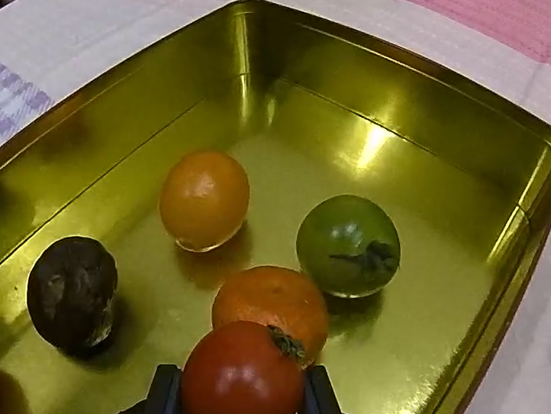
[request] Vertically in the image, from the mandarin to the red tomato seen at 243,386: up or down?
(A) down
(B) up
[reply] A
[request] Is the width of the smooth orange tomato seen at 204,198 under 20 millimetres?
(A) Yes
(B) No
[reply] B
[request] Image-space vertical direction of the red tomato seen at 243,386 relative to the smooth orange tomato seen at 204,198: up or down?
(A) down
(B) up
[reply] A
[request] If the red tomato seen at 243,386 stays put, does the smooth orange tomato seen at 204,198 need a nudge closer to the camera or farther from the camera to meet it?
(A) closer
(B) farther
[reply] A
